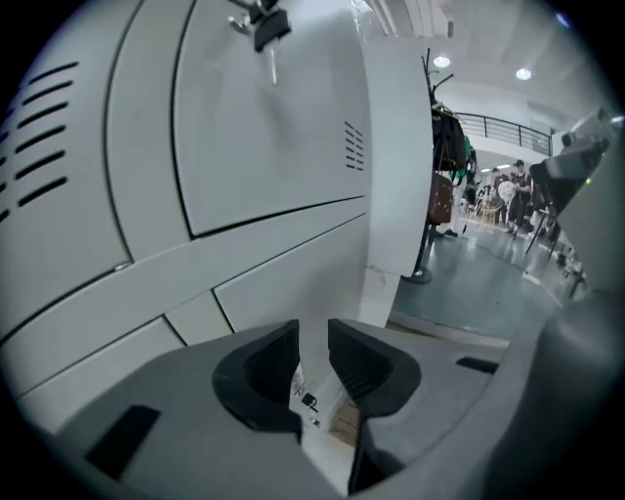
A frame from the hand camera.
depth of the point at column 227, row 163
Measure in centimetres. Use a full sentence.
The depth of the point at column 227, row 163 is 6.4 centimetres.
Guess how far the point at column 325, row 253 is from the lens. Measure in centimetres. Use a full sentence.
Measured from the camera, the point at column 325, row 253 is 16.4 centimetres away.
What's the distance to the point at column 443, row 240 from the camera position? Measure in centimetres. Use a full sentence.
The distance between the lens and the point at column 443, row 240 is 169.9 centimetres.
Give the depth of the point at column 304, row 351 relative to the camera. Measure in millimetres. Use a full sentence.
Looking through the camera, the point at column 304, row 351 is about 173 millimetres away.
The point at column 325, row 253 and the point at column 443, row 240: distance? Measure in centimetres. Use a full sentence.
The estimated distance from the point at column 443, row 240 to the point at column 325, row 253 is 239.9 centimetres.
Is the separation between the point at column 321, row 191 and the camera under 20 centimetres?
yes
